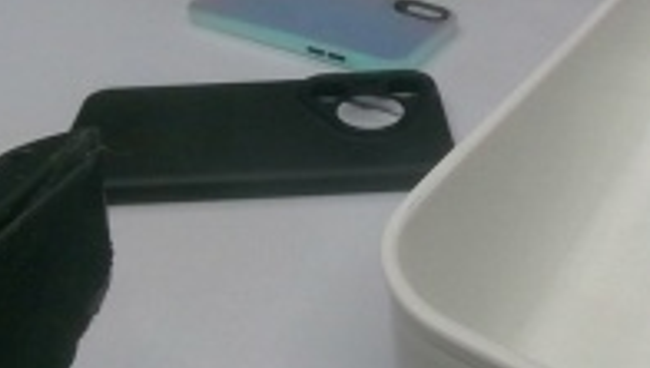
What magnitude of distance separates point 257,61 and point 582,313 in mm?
212

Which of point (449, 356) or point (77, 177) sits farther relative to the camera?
point (449, 356)

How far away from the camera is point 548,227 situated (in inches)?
8.44

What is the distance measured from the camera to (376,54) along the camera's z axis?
35.4 centimetres

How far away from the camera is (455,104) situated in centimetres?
33.3

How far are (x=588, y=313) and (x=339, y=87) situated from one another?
15.1 cm

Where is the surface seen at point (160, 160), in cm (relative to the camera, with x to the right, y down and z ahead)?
(-6.5, -1.0, 29.0)

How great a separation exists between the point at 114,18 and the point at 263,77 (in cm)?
12.3

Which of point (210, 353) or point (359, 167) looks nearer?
point (210, 353)

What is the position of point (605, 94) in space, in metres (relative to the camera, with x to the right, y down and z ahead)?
(0.088, -0.028, 0.222)

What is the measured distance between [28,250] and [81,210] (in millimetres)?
11

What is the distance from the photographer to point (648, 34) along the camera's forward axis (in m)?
0.25

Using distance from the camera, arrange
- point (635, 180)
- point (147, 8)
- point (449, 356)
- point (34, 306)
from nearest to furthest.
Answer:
point (34, 306) < point (449, 356) < point (635, 180) < point (147, 8)

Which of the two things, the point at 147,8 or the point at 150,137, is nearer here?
the point at 150,137

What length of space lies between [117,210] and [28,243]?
0.22 metres

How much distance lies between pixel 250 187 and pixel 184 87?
7.9cm

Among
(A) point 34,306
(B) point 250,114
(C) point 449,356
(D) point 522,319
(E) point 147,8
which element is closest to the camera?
(A) point 34,306

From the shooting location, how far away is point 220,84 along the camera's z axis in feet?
1.10

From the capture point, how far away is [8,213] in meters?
0.07

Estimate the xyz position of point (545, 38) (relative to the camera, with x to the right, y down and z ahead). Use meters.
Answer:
(0.119, -0.079, 0.381)

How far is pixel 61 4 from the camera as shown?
0.44 m

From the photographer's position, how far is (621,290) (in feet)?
0.78

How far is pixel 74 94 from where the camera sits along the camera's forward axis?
1.167 ft
